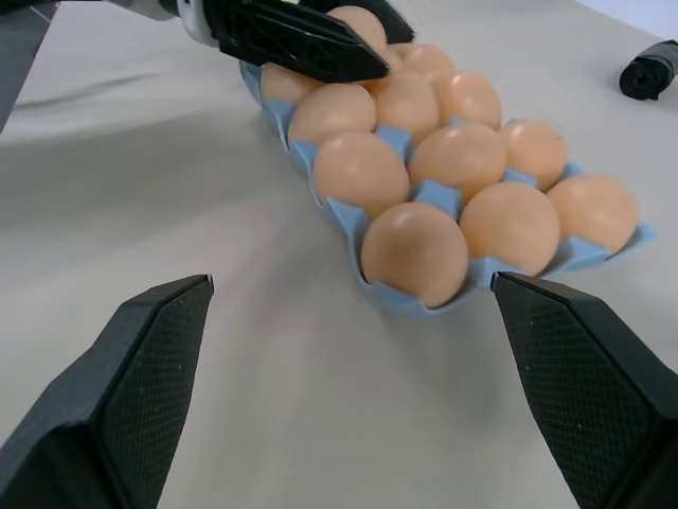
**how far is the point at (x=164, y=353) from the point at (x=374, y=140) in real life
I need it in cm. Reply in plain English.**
Just about 13.6cm.

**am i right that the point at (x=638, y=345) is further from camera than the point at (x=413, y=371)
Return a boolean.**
false

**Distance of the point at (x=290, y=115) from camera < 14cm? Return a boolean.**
false

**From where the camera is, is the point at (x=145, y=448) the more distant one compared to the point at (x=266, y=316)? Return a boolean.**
false

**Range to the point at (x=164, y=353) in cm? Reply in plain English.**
That's 7.3cm.

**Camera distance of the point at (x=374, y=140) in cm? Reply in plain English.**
The depth is 18.1cm.

